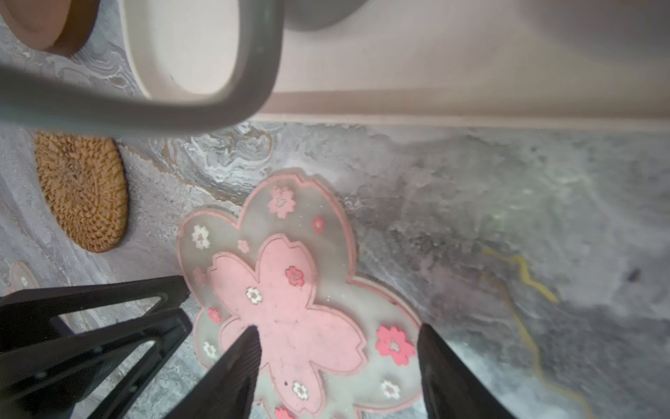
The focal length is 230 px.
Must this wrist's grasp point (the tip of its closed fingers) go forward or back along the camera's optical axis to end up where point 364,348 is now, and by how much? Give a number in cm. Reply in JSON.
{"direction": "forward", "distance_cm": 2.1}

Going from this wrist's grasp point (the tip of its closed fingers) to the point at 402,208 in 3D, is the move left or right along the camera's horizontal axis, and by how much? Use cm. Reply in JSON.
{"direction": "right", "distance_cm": 2.8}

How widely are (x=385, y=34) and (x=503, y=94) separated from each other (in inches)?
1.71

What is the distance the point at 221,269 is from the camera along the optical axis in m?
0.14

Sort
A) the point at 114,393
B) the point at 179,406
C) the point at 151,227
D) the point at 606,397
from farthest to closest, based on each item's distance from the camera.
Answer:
the point at 151,227 > the point at 114,393 > the point at 606,397 > the point at 179,406

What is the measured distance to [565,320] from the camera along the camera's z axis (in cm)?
8.3

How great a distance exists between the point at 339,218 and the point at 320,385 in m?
0.09

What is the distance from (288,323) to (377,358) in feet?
0.16

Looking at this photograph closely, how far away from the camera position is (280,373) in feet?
0.46

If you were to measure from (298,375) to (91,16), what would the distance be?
0.757 ft

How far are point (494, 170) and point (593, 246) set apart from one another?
3.7 centimetres

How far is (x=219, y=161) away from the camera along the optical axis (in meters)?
0.13

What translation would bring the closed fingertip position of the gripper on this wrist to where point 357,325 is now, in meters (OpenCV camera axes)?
(0.011, 0.005, 0.020)

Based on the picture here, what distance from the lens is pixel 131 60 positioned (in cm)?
11.6

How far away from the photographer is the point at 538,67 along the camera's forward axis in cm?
7.0

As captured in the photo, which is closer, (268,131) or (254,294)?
(268,131)

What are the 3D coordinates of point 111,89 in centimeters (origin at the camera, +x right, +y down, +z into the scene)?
(-14.3, -6.8, 14.9)

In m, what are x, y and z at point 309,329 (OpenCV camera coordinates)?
(-0.015, 0.063, 0.126)

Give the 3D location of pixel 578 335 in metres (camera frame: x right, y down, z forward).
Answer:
(0.084, 0.043, 0.082)

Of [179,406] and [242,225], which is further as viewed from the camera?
[242,225]

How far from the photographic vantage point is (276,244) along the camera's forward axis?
0.404 ft

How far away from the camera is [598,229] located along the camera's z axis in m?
0.07

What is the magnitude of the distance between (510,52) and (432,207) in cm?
5.1

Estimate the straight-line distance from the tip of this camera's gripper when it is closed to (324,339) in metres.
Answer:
0.03

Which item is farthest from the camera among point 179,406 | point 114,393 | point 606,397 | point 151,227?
point 151,227

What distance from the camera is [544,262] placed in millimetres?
82

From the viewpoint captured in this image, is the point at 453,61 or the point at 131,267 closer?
the point at 453,61
